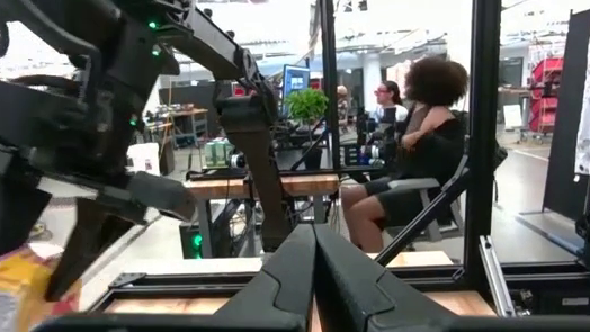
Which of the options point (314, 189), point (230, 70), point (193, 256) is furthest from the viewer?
point (193, 256)

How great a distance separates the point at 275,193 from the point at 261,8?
16.874 ft

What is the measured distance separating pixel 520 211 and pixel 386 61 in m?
2.713

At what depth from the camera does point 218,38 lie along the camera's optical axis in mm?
412

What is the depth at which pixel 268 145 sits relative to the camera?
0.559m

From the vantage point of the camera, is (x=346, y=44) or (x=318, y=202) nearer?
(x=318, y=202)

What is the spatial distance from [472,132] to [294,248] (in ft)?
2.208

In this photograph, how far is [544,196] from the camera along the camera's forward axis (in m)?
3.615

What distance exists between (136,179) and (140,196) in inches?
0.56

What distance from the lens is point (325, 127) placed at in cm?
190.8

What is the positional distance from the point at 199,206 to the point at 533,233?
2862mm

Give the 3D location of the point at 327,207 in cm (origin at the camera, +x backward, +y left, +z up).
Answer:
(-177.1, -15.4, -20.2)

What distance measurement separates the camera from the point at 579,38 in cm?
326.8

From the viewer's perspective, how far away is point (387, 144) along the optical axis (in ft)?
6.123

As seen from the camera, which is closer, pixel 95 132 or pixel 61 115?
pixel 61 115

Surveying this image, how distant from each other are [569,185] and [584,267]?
3.201 meters

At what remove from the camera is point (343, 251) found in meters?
0.085

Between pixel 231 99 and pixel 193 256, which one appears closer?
pixel 231 99

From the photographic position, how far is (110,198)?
0.239 meters

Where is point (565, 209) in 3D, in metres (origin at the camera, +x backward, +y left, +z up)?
(-3.367, -2.470, -0.402)

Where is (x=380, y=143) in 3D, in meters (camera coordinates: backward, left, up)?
(-1.868, -0.429, 0.113)

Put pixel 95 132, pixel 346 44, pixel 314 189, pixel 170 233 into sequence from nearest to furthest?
1. pixel 95 132
2. pixel 314 189
3. pixel 170 233
4. pixel 346 44

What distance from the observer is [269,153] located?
0.571 metres
